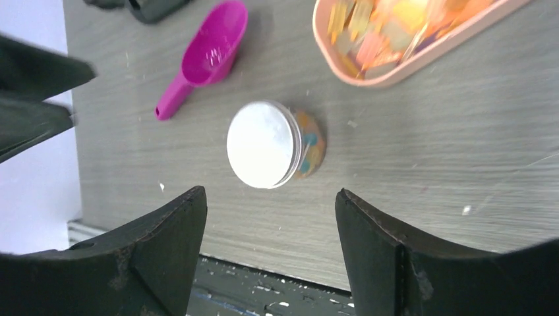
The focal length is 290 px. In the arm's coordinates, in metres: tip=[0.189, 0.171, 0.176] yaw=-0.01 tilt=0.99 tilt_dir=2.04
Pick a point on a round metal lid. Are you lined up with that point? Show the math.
Round metal lid: pixel (261, 133)
Going straight down, the gripper lands at: (365, 174)
Offset right in the picture ≈ -0.076 m
Offset up in the picture ≈ 0.040 m
Picture right, in the arm's axes = (cos(yaw), sin(yaw)) = (cos(-0.01), sin(-0.01)) = (1.000, -0.010)
Picture up, in the arm's axes = (-sin(yaw), cos(yaw)) = (0.010, 1.000)
Move = offset right · picture right + offset up · picture up = -0.076 · (1.000, -0.010) + 0.040 · (0.010, 1.000) = (-0.076, 0.041) m
New position = tip + move = (0.189, 0.171) + (-0.076, 0.041) = (0.113, 0.212) m
Length of the move = √((-0.076)² + 0.041²) = 0.086 m
Lined up (within 0.02 m)? 0.086 ≥ 0.02, so no
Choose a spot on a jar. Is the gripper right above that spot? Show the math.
Jar: pixel (276, 144)
Going straight down, the gripper lands at: (365, 174)
Offset right in the picture ≈ -0.059 m
Offset up in the picture ≈ 0.029 m
Picture right, in the arm's axes = (cos(yaw), sin(yaw)) = (cos(-0.01), sin(-0.01)) = (1.000, -0.010)
Picture up, in the arm's axes = (-sin(yaw), cos(yaw)) = (0.010, 1.000)
Move = offset right · picture right + offset up · picture up = -0.059 · (1.000, -0.010) + 0.029 · (0.010, 1.000) = (-0.059, 0.030) m
New position = tip + move = (0.189, 0.171) + (-0.059, 0.030) = (0.130, 0.201) m
Length of the move = √((-0.059)² + 0.030²) = 0.066 m
Lined up (within 0.02 m)? 0.066 ≥ 0.02, so no
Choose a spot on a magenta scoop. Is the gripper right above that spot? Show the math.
Magenta scoop: pixel (210, 52)
Going straight down, the gripper lands at: (365, 174)
Offset right in the picture ≈ -0.187 m
Offset up in the picture ≈ 0.147 m
Picture right, in the arm's axes = (cos(yaw), sin(yaw)) = (cos(-0.01), sin(-0.01)) = (1.000, -0.010)
Picture up, in the arm's axes = (-sin(yaw), cos(yaw)) = (0.010, 1.000)
Move = offset right · picture right + offset up · picture up = -0.187 · (1.000, -0.010) + 0.147 · (0.010, 1.000) = (-0.186, 0.149) m
New position = tip + move = (0.189, 0.171) + (-0.186, 0.149) = (0.003, 0.320) m
Length of the move = √((-0.186)² + 0.149²) = 0.238 m
Lined up (within 0.02 m)? 0.238 ≥ 0.02, so no
